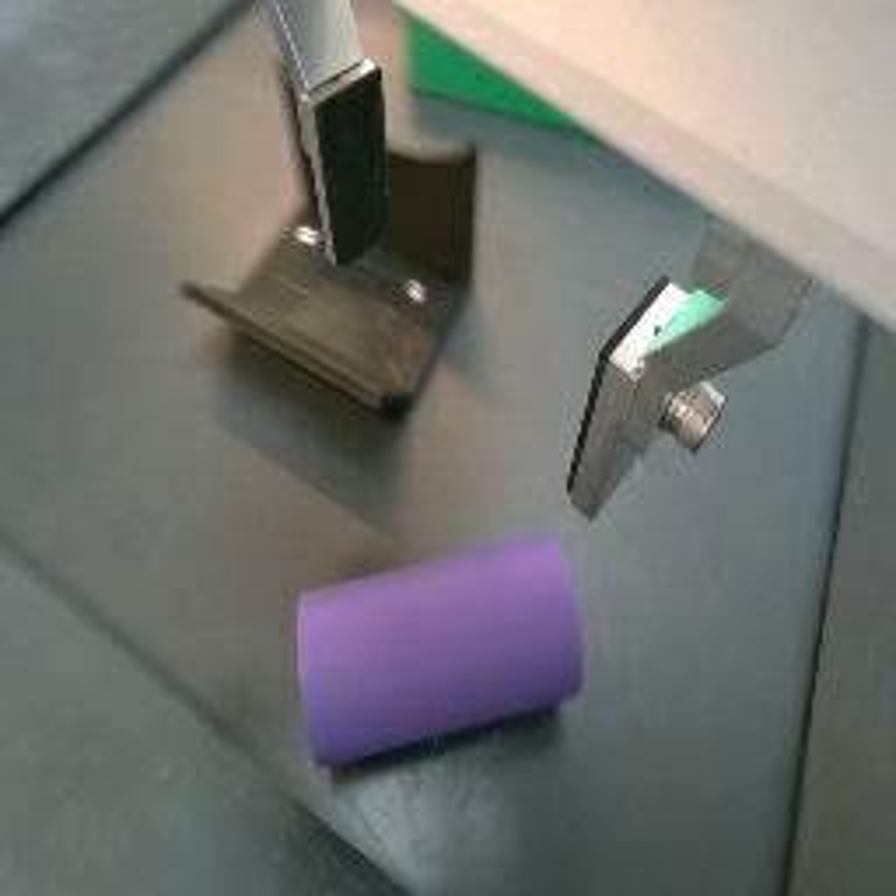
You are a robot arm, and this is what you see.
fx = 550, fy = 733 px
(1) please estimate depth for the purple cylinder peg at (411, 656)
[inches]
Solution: The depth is 7 in.
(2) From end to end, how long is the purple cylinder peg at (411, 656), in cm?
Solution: I make the purple cylinder peg at (411, 656) about 10 cm.
